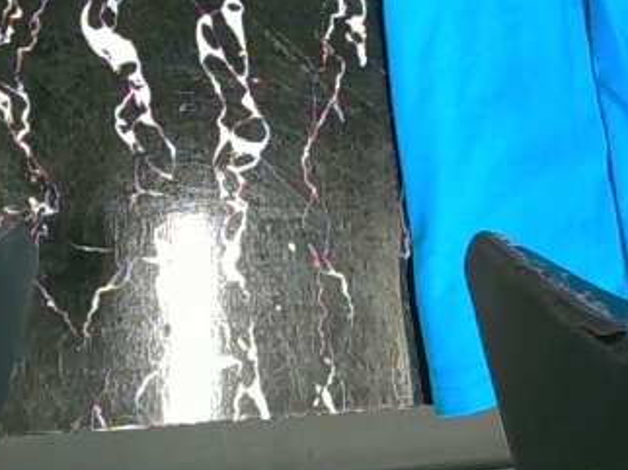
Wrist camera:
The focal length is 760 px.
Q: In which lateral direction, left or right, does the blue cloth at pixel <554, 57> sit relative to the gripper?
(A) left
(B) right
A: B
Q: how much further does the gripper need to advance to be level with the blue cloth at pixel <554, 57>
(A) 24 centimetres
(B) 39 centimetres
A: A
